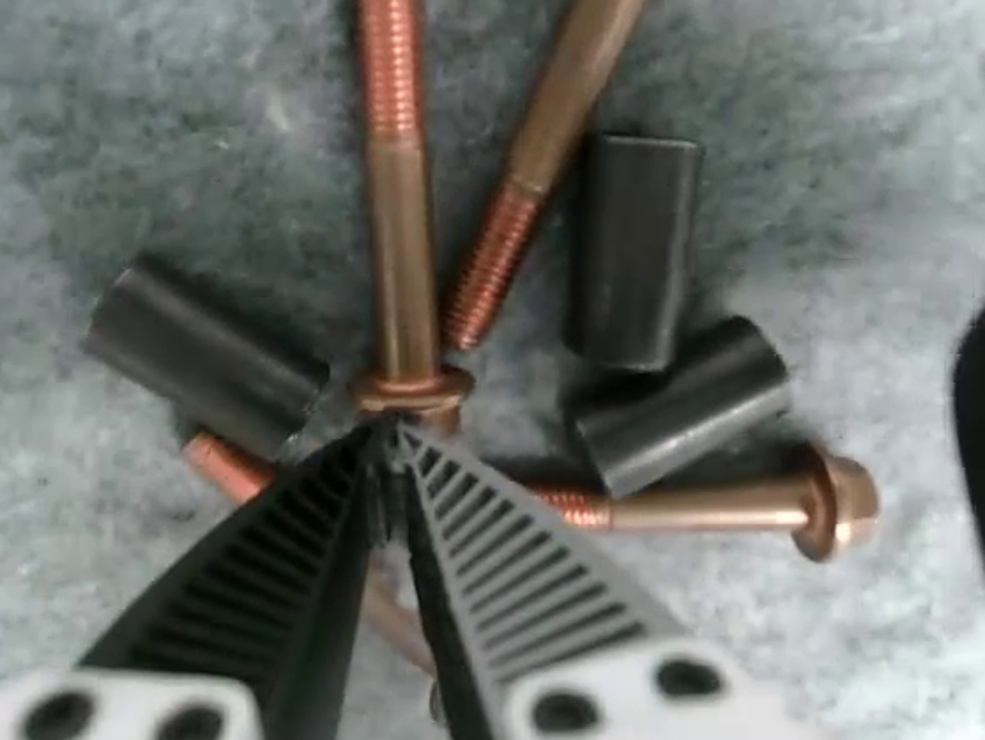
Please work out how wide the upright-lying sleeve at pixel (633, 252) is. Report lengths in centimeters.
1.7
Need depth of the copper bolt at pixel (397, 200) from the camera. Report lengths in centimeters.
12.0
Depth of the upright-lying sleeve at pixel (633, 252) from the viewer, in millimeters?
119
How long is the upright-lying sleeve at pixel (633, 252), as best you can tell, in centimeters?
3.5
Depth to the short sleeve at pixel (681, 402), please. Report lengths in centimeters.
13.0
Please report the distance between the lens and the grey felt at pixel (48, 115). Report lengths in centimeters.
12.2
